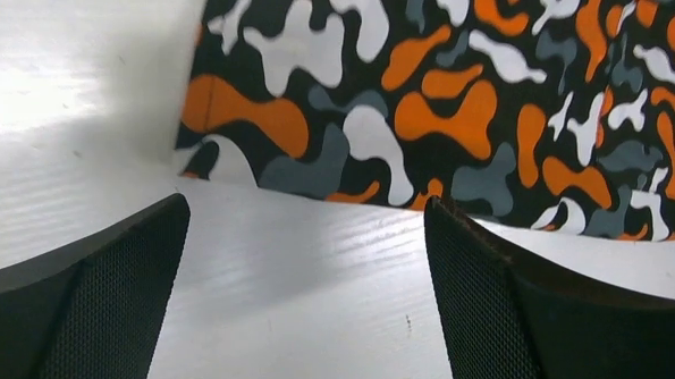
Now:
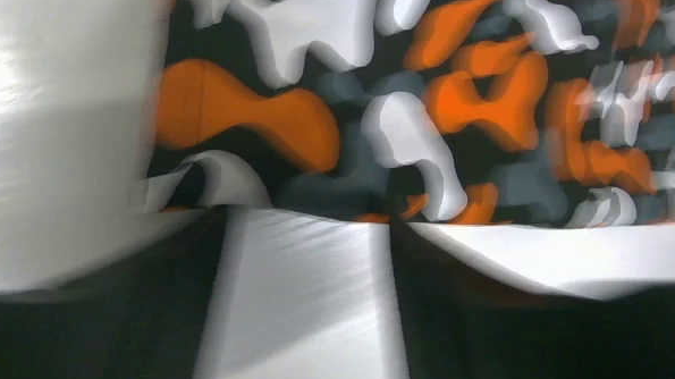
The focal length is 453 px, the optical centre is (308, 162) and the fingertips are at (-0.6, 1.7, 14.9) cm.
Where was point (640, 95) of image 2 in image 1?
[592, 122]
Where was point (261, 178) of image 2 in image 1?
[247, 159]
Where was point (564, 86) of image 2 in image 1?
[515, 110]
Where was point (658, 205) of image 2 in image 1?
[611, 219]
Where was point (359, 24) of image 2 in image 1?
[329, 55]
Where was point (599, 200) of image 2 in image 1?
[547, 206]
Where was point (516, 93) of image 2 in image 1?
[468, 113]
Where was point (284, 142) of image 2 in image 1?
[266, 135]
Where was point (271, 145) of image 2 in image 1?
[257, 137]
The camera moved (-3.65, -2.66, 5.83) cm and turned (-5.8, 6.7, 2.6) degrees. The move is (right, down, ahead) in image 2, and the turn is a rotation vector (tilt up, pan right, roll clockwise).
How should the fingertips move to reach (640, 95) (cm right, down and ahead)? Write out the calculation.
Match in image 1: (592, 122)
Lens distortion: small
With the camera's turn undone = (592, 122) rotated by (5.8, -6.7, -2.6) degrees = (524, 68)
Parallax in x = 524 − 640 = -116 px
Pixels from centre = 524 − 308 = 216 px
Depth = (focal length × move right − pixels from centre × move ahead) ÷ parallax = (453 × (-3.65) − 216 × 5.83) ÷ (-116) = (-1653.45 − 1259.28) ÷ (-116) = -2912.73 ÷ (-116) = 25.1 cm
Right of the camera ≈ 18.9 cm
Down from the camera ≈ -3.8 cm
From the fingertips = (right, down, depth) − fingertips = (18.9, -3.8, 25.1) − (-0.6, 1.7, 14.9) = (19.5, -5.5, 10.2) cm
Between the fingers? no
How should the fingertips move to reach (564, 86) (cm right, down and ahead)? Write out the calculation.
Match in image 1: (515, 110)
Lens distortion: small
With the camera's turn undone = (515, 110) rotated by (5.8, -6.7, -2.6) degrees = (453, 58)
Parallax in x = 453 − 564 = -111 px
Pixels from centre = 453 − 308 = 145 px
Depth = (focal length × move right − pixels from centre × move ahead) ÷ parallax = (453 × (-3.65) − 145 × 5.83) ÷ (-111) = (-1653.45 − 845.35) ÷ (-111) = -2498.8 ÷ (-111) = 22.5 cm
Right of the camera ≈ 13.0 cm
Down from the camera ≈ -3.9 cm
From the fingertips = (right, down, depth) − fingertips = (13.0, -3.9, 22.5) − (-0.6, 1.7, 14.9) = (13.6, -5.6, 7.6) cm
Between the fingers? no
